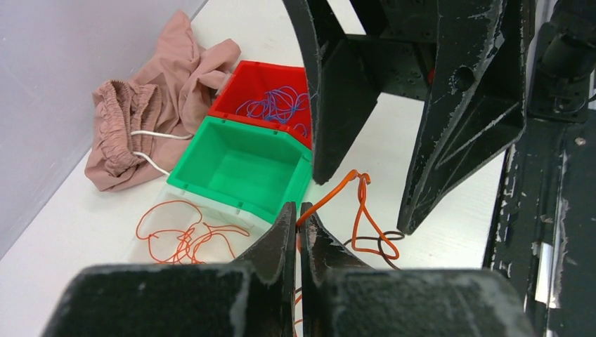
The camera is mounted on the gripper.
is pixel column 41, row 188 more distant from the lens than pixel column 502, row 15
Yes.
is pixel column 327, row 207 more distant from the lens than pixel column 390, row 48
Yes.
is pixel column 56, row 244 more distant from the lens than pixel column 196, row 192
Yes.
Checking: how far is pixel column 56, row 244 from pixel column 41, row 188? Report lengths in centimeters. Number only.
12.8
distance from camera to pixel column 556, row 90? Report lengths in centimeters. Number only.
43.9
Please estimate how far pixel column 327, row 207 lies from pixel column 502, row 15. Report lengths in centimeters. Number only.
35.5
